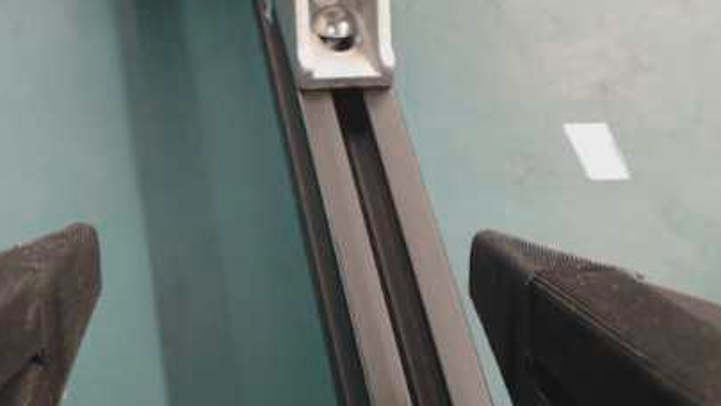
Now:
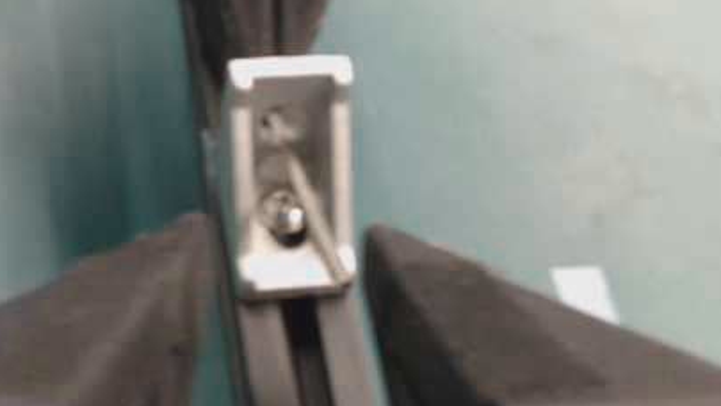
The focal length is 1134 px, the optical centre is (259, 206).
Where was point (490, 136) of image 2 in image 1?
[505, 25]
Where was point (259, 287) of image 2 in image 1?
[315, 75]
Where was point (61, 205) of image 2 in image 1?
[135, 70]
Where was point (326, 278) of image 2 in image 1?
[371, 72]
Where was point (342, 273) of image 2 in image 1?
[384, 67]
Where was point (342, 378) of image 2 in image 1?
[388, 145]
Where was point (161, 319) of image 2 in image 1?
on the gripper
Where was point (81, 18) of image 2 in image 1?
out of view
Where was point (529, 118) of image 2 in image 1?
[539, 12]
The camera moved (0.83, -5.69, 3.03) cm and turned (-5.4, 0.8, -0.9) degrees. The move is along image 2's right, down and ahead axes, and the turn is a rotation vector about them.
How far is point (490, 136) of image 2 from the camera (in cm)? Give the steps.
Match in image 1: (505, 25)
Lens distortion: small
Corrected for the turn = (505, 25) rotated by (5.4, -0.8, 0.9) degrees = (497, -82)
Shift in y = -82 - 136 = -218 px
Pixels from centre = -82 - 206 = -288 px
Depth = (focal length × move down - pixels from centre × move ahead) / shift = (1134 × (-5.69) - (-288) × 3.03) / (-218) = (-6452.46 - (-872.64)) / (-218) = -5579.82 / (-218) = 25.6 cm
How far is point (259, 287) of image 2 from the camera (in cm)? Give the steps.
Match in image 1: (315, 75)
Lens distortion: small
Corrected for the turn = (315, 75) rotated by (5.4, -0.8, 0.9) degrees = (303, -34)
Shift in y = -34 - 287 = -321 px
Pixels from centre = -34 - 206 = -240 px
Depth = (focal length × move down - pixels from centre × move ahead) / shift = (1134 × (-5.69) - (-240) × 3.03) / (-321) = (-6452.46 - (-727.2)) / (-321) = -5725.26 / (-321) = 17.8 cm
